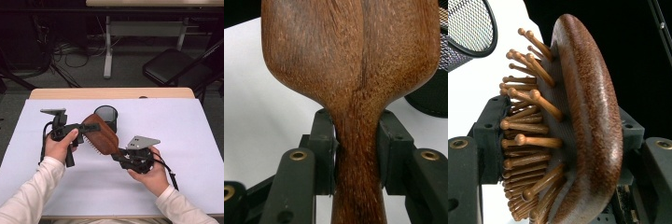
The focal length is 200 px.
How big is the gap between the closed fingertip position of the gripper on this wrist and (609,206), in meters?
0.147

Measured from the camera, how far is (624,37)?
47.25 inches

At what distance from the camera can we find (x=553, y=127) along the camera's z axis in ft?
0.278

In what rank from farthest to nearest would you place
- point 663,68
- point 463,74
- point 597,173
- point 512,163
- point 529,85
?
point 663,68 > point 463,74 > point 529,85 > point 512,163 > point 597,173

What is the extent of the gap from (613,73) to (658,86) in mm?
247

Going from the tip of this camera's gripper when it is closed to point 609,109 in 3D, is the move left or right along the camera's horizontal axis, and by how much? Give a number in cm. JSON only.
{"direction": "right", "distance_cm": 1.9}

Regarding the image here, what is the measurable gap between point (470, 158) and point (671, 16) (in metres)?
1.288

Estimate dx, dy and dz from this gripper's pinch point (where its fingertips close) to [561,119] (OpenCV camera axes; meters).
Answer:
(0.004, 0.001, -0.031)

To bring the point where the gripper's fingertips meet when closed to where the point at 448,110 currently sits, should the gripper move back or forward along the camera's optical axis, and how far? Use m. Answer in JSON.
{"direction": "forward", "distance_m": 0.117}

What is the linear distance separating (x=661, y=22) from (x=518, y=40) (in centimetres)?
95.2

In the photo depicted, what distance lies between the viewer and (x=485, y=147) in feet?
0.260

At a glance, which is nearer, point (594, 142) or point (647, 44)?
point (594, 142)

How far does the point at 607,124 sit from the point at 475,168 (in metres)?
0.043

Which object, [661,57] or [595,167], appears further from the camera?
[661,57]

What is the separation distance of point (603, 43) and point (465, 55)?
121.2 cm

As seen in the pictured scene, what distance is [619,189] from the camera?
0.718ft

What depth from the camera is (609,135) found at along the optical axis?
2.48 inches

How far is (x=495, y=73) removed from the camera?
334mm

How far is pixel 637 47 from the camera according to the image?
3.854 ft

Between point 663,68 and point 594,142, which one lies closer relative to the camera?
point 594,142

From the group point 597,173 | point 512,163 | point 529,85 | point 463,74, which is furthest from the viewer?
point 463,74

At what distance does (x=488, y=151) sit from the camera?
3.14 inches

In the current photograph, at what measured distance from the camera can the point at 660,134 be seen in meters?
1.131

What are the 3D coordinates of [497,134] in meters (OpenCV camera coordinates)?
(-0.026, 0.009, 0.080)

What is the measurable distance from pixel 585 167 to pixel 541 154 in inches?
1.02

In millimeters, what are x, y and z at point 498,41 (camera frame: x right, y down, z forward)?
(-116, -133, 371)

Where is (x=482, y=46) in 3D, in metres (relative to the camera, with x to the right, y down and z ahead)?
(-0.076, -0.064, 0.189)
